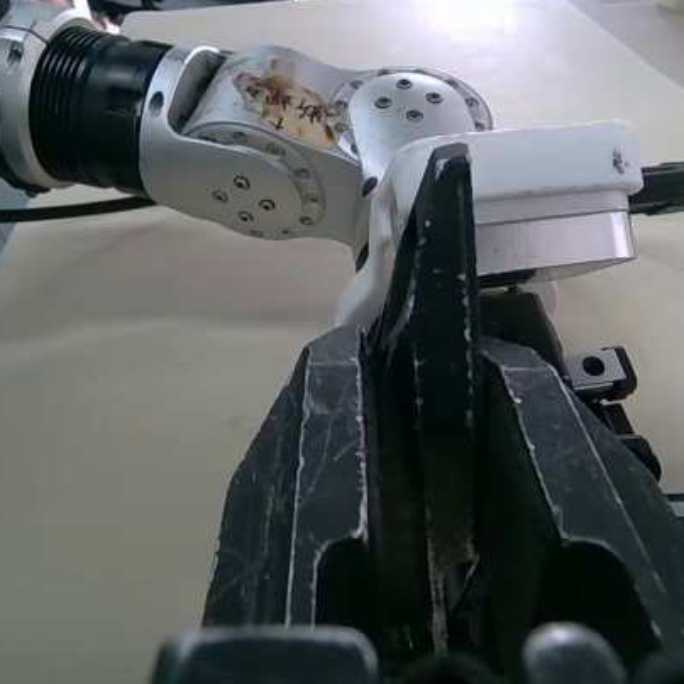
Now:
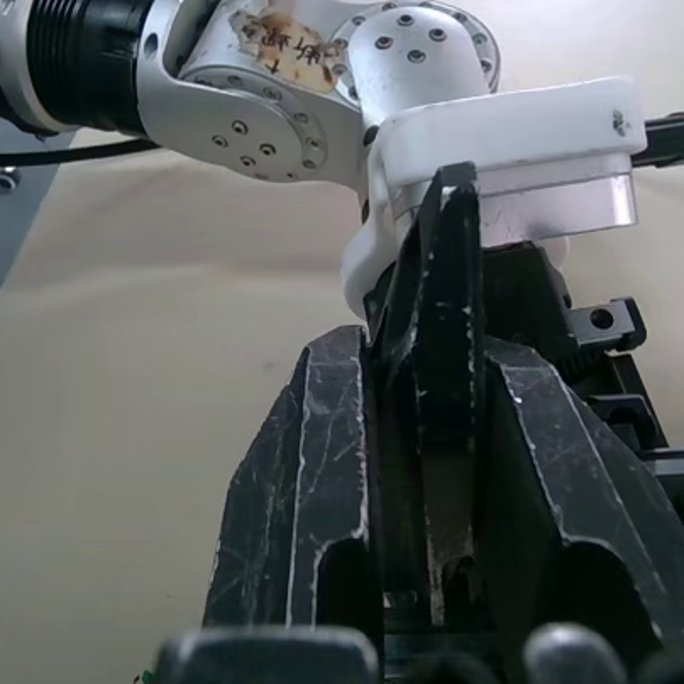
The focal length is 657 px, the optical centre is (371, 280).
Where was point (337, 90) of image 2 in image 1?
[339, 146]
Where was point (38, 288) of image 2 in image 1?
[5, 353]
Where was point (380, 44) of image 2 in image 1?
[379, 104]
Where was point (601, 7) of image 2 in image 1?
[552, 83]
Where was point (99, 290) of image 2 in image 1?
[73, 354]
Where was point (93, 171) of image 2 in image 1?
[61, 235]
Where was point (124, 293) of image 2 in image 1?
[100, 357]
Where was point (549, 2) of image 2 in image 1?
[503, 77]
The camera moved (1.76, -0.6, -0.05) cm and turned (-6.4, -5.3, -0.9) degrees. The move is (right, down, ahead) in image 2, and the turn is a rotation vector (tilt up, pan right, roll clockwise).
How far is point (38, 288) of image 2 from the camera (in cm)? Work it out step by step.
In image 1: (5, 353)
Lens distortion: small
Without the rotation = (5, 353) rotated by (6.4, 5.3, 0.9) degrees = (82, 273)
Parallax in x = 82 - 38 = 44 px
Pixels from centre = 82 - 371 = -289 px
Depth = (focal length × move right - pixels from centre × move ahead) / parallax = (657 × 1.76 - (-289) × (-0.05)) / 44 = (1156.32 - 14.45) / 44 = 1141.87 / 44 = 26.0 cm
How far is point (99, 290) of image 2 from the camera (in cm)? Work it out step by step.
In image 1: (73, 354)
Lens distortion: small
Without the rotation = (73, 354) rotated by (6.4, 5.3, 0.9) degrees = (145, 275)
Parallax in x = 145 - 99 = 46 px
Pixels from centre = 145 - 371 = -226 px
Depth = (focal length × move right - pixels from centre × move ahead) / parallax = (657 × 1.76 - (-226) × (-0.05)) / 46 = (1156.32 - 11.3) / 46 = 1145.02 / 46 = 24.9 cm
